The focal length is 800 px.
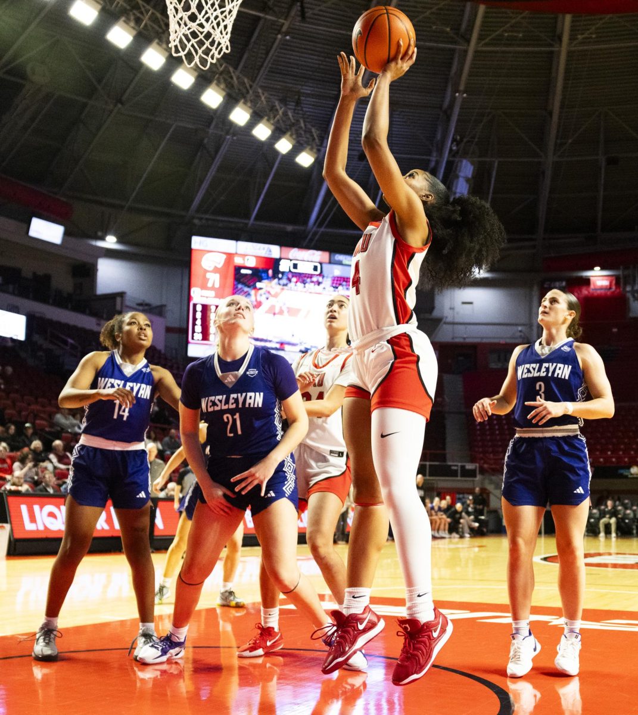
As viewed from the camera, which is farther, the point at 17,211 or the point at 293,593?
the point at 17,211

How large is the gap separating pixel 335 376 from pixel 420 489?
15.8 m

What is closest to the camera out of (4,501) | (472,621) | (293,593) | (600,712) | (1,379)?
(600,712)

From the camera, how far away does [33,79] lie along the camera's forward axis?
2161 centimetres

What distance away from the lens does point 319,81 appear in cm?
2288

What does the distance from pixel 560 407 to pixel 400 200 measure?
1.55m

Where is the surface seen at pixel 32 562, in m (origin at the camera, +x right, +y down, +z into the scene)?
(-3.88, 2.78, 10.80)

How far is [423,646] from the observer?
10.6 feet

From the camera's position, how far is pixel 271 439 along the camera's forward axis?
438 centimetres

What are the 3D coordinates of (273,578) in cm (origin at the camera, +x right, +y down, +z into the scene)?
(-25, 120, 432)

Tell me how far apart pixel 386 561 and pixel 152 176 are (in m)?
18.1

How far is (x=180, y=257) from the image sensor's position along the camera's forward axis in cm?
2933

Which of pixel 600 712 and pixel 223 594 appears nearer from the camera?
pixel 600 712

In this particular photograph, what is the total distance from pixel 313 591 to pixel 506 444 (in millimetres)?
24683

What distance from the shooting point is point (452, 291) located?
32.4m

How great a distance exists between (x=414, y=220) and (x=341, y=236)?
2689 centimetres

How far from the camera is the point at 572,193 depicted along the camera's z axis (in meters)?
27.9

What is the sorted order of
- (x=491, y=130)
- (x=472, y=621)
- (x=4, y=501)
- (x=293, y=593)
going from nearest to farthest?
(x=293, y=593) < (x=472, y=621) < (x=4, y=501) < (x=491, y=130)

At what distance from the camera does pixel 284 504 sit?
4.29 m

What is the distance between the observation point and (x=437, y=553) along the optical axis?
592 inches

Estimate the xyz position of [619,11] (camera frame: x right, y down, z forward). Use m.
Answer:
(4.02, -4.62, 10.67)

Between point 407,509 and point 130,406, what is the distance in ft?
6.87
